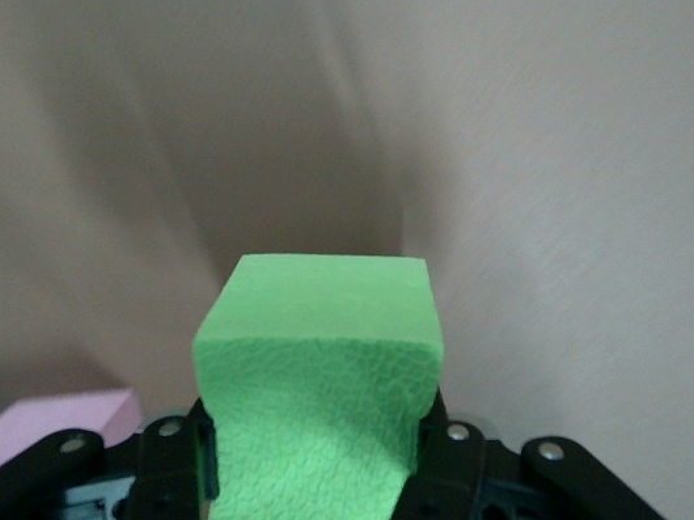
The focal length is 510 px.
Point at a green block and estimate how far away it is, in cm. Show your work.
Position in the image: (318, 349)
Opposite edges: (199, 387), (436, 387)
Size in the image = 436 − 199 = 237 px
True size ≈ 5.4 cm
Depth = focal length × true size ÷ size in the image = 510 × 5.4 ÷ 237 = 11.6 cm
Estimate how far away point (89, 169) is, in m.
0.20
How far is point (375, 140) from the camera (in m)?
0.18
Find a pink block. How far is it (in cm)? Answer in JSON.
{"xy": [111, 414], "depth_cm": 21.1}
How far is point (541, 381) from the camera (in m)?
0.20
